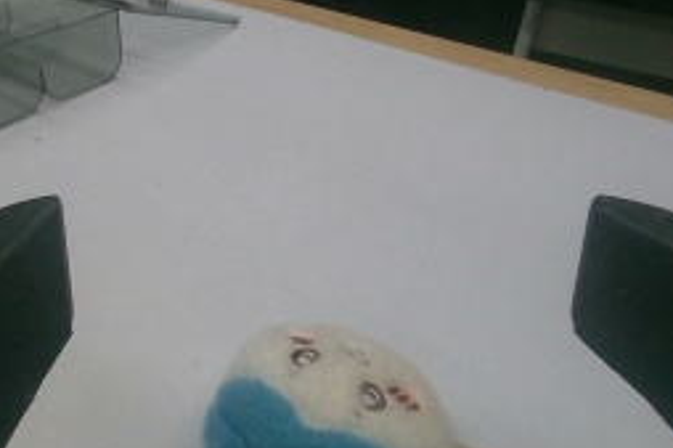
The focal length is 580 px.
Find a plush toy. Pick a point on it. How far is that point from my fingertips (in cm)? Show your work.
Where the fingertips would meet: at (301, 216), depth ≈ 11.2 cm
Plush toy: at (324, 430), depth ≈ 13.9 cm
Ahead = object depth - fingertip depth = 13.9 - 11.2 = 2.7 cm
Right of the fingertips ≈ 0.8 cm
Down from the fingertips ≈ 5.3 cm
Distance = √(ahead² + right² + down²) = √(2.7² + 0.8² + 5.3²) = 6.0 cm
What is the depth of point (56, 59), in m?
0.333
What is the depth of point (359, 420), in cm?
14.1
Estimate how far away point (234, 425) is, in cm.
14.7
